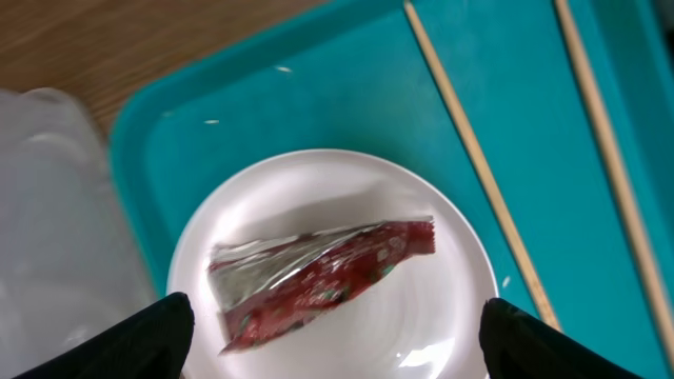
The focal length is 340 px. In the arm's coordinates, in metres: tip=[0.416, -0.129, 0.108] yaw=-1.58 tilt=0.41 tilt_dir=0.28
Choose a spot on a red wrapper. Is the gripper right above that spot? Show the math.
Red wrapper: pixel (281, 279)
Where the gripper would land: (356, 245)
Error right in the image ≈ -0.039 m
Error up in the image ≈ -0.019 m
Image right, in the arm's axes = (cos(yaw), sin(yaw)) = (cos(-1.58), sin(-1.58)) = (-0.009, -1.000)
Image up, in the arm's axes = (-sin(yaw), cos(yaw)) = (1.000, -0.009)
Move = error right × image right + error up × image up = -0.039 × (-0.009, -1.000) + (-0.019) × (1.000, -0.009) = (-0.019, 0.039) m
Goal = tip + move = (0.416, -0.129) + (-0.019, 0.039) = (0.397, -0.090) m
Distance to move = √((-0.019)² + 0.039²) = 0.043 m
Lined up (within 0.02 m)? 0.043 ≥ 0.02, so no
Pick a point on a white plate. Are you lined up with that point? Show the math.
White plate: pixel (398, 335)
Where the gripper would land: (356, 245)
Error right in the image ≈ 0.025 m
Error up in the image ≈ -0.061 m
Image right, in the arm's axes = (cos(yaw), sin(yaw)) = (cos(-1.58), sin(-1.58)) = (-0.009, -1.000)
Image up, in the arm's axes = (-sin(yaw), cos(yaw)) = (1.000, -0.009)
Move = error right × image right + error up × image up = 0.025 × (-0.009, -1.000) + (-0.061) × (1.000, -0.009) = (-0.061, -0.024) m
Goal = tip + move = (0.416, -0.129) + (-0.061, -0.024) = (0.355, -0.153) m
Distance to move = √((-0.061)² + (-0.024)²) = 0.066 m
Lined up (within 0.02 m)? 0.066 ≥ 0.02, so no
